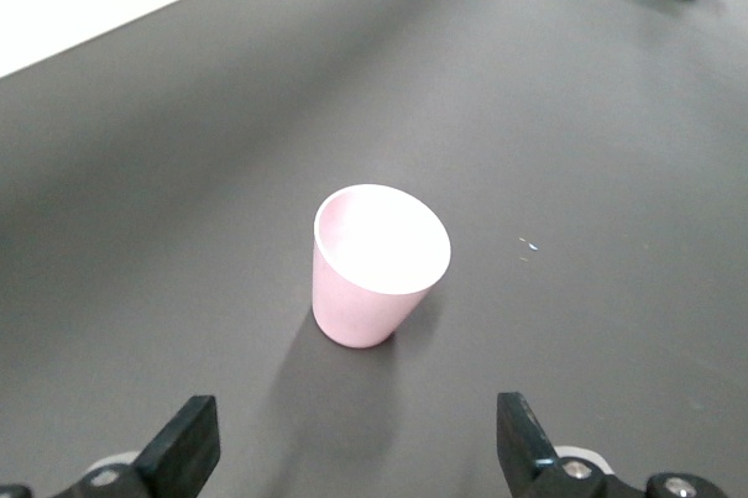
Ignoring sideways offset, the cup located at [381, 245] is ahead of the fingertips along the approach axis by 14.5 cm.
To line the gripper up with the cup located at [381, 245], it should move 0.5 cm right and 5.0 cm up.
